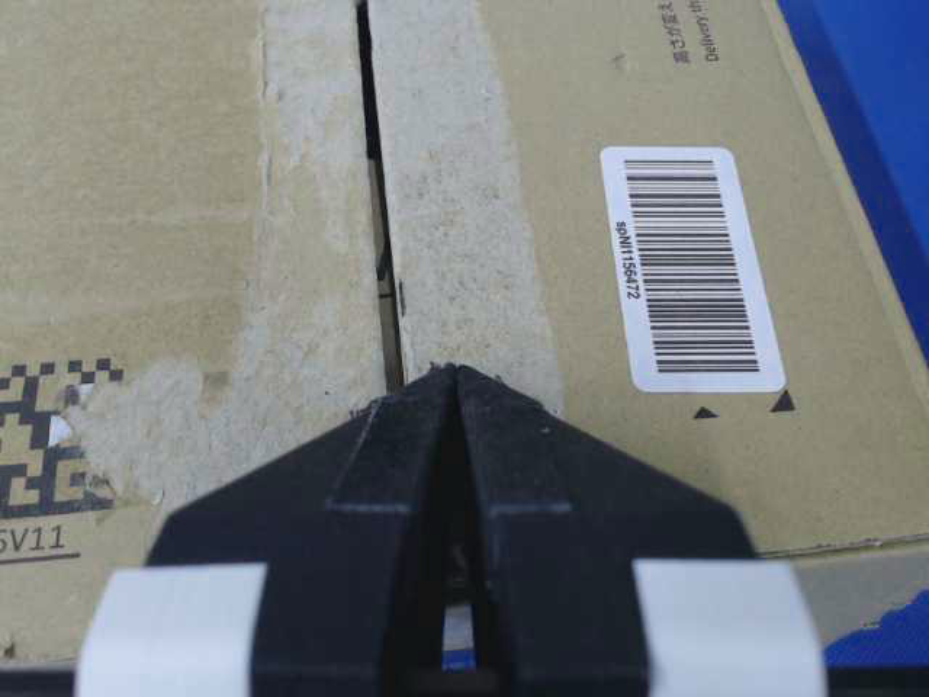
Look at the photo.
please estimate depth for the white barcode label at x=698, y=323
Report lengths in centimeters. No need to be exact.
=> 17
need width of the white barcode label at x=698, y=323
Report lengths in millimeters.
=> 27
